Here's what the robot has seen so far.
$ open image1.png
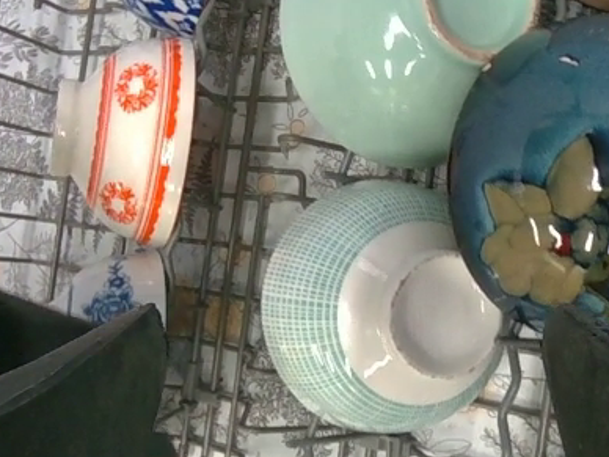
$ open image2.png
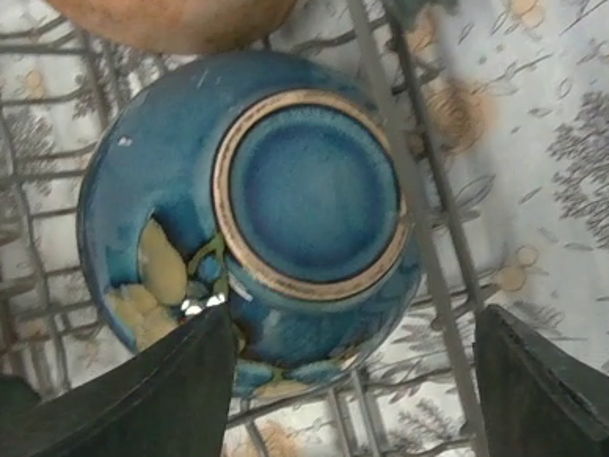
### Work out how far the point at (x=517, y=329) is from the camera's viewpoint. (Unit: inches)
4.8

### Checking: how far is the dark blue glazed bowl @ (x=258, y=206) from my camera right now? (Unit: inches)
7.4

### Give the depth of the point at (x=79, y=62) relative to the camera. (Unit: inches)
14.0

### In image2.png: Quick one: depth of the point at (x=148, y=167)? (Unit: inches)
7.7

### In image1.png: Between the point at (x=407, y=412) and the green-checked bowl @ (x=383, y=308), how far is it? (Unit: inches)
1.9

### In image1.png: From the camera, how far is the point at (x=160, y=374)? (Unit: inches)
5.9

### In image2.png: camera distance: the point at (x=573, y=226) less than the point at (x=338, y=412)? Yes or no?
Yes

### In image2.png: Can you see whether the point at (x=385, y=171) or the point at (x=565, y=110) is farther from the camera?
point at (x=565, y=110)

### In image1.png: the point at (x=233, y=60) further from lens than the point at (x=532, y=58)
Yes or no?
Yes

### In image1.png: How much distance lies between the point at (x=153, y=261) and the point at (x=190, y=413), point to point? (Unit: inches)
4.1

